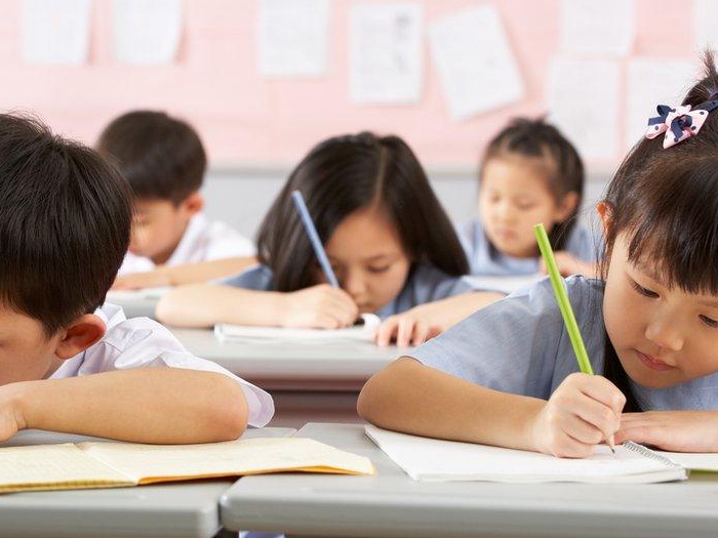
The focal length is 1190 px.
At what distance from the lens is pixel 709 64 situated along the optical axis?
1.34m

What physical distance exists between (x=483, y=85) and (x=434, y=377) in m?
3.05

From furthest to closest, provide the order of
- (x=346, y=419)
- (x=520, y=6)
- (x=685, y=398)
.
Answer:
(x=520, y=6) → (x=346, y=419) → (x=685, y=398)

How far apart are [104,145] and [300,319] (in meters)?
1.23

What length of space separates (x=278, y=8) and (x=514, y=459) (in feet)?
10.8

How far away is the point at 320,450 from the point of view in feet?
3.22

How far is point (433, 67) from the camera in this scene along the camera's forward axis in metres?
4.11

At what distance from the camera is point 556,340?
1306mm

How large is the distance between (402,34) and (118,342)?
2.98 metres

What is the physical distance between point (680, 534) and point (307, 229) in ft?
4.76

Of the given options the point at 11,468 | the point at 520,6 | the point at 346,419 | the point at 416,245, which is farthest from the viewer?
the point at 520,6

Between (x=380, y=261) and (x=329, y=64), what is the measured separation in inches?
78.8

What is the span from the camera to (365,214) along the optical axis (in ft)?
7.25

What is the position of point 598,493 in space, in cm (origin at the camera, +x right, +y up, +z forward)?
(17, -16, 87)

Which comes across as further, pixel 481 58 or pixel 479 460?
pixel 481 58

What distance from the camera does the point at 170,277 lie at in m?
2.69

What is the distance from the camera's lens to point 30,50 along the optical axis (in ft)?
13.6

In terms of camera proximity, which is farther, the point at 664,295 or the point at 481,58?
the point at 481,58

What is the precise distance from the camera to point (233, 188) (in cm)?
411

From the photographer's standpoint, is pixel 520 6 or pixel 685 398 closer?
pixel 685 398

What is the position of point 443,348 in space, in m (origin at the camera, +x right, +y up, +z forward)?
(0.09, -0.08, 1.25)

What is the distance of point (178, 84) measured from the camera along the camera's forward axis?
4.10m

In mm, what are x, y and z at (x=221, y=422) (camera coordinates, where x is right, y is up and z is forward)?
(-123, -138, 1062)
